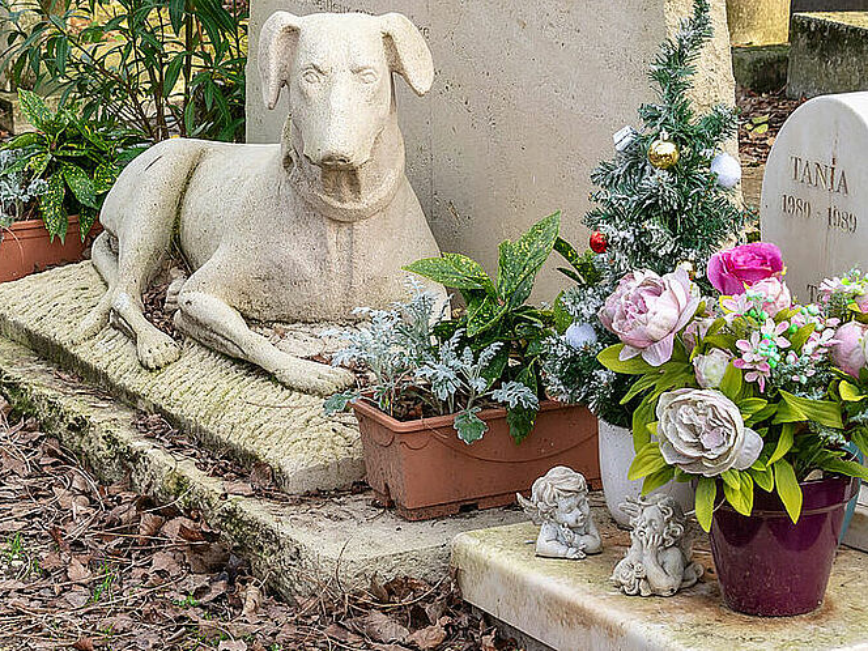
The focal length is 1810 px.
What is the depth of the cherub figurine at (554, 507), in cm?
382.3
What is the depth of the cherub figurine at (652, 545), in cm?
359.2
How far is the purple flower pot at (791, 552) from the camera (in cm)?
340.2
